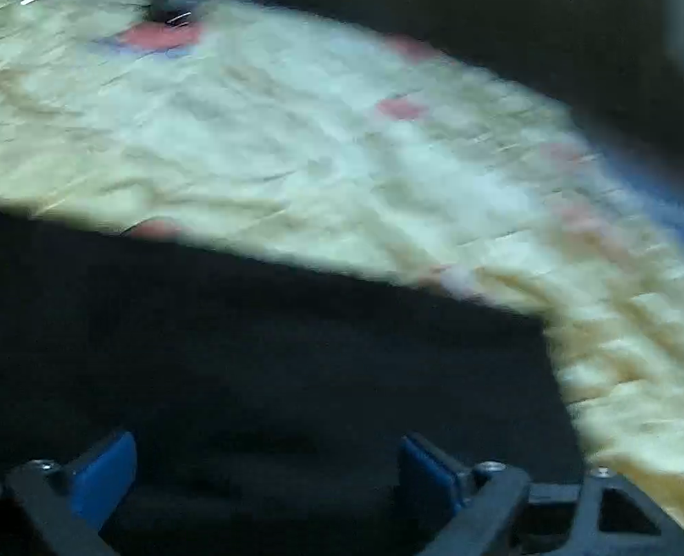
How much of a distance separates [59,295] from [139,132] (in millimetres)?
163

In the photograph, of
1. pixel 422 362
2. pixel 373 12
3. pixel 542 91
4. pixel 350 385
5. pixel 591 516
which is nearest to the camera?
pixel 591 516

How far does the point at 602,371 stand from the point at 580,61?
4.677 ft

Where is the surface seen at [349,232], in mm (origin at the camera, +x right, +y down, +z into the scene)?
(4, -25, 279)

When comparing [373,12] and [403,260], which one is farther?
[373,12]

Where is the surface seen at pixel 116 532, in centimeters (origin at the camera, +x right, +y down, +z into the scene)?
(-5.7, 6.6, 11.3)

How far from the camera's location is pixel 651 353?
298 mm

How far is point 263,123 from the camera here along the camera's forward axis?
1.195ft

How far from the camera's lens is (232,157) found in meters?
0.311

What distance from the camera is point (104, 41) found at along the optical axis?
0.444 m

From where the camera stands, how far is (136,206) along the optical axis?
0.241 meters

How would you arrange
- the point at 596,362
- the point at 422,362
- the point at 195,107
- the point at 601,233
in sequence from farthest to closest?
the point at 601,233 > the point at 195,107 > the point at 596,362 > the point at 422,362

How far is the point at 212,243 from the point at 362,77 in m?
0.389

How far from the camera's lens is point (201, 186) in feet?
0.898

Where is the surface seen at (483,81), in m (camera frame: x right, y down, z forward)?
(0.251, -0.338, 0.824)

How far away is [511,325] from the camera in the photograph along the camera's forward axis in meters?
0.260

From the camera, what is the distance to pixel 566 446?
206 millimetres

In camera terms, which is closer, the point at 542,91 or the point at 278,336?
the point at 278,336

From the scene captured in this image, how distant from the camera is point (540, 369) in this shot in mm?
241

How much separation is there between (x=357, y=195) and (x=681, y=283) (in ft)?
1.197

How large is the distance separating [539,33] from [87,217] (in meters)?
1.413

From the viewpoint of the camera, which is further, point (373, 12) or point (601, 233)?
point (373, 12)

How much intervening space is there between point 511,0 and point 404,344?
4.310 ft
